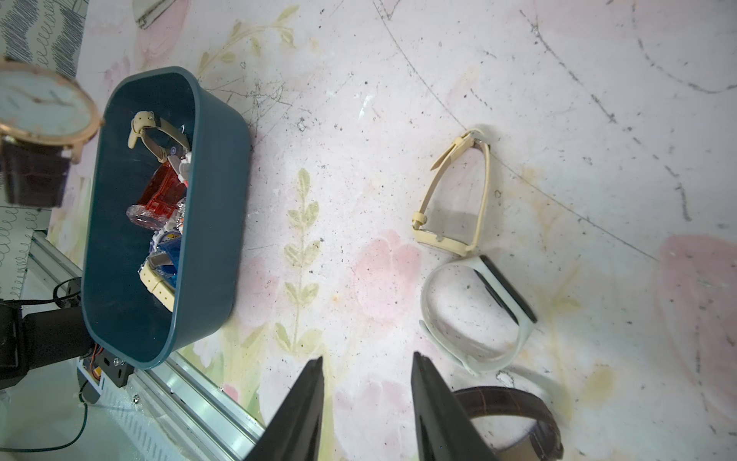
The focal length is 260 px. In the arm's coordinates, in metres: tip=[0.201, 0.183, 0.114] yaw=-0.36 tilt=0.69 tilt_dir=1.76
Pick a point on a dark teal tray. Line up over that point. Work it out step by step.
Dark teal tray: pixel (131, 325)
Spot straight below the gripper: (418, 319)
Gap right in the image ≈ -0.274 m
Gap up in the image ≈ -0.025 m
Image right, in the arm's axes = (cos(yaw), sin(yaw)) = (cos(-0.36), sin(-0.36)) = (0.936, -0.352)
Image up, in the arm's axes = (-sin(yaw), cos(yaw)) = (0.352, 0.936)
Move = gap right × image right + gap up × image up = -0.274 × (0.936, -0.352) + (-0.025) × (0.352, 0.936) = (-0.265, 0.073) m
Goal = tip + move = (0.201, 0.183) + (-0.265, 0.073) = (-0.064, 0.256) m
Length of the move = √((-0.265)² + 0.073²) = 0.275 m
Lined up already (within 0.02 m)? 0.275 ≥ 0.02, so no
